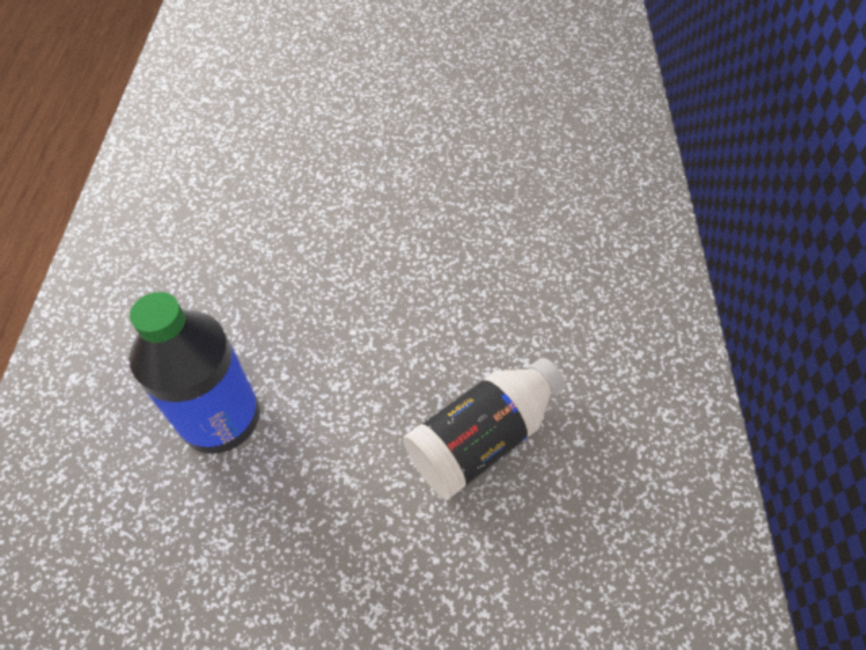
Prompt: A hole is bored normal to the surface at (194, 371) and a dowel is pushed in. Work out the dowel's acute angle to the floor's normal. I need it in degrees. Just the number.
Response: 57

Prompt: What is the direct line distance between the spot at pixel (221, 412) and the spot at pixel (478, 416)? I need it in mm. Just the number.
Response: 184

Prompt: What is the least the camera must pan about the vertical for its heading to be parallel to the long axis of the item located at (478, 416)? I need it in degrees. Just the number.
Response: 52

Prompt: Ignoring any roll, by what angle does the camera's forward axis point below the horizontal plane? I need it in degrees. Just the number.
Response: 57

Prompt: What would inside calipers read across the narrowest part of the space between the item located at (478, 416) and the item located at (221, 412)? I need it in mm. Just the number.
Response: 121

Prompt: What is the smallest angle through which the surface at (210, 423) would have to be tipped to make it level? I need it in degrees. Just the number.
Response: 90

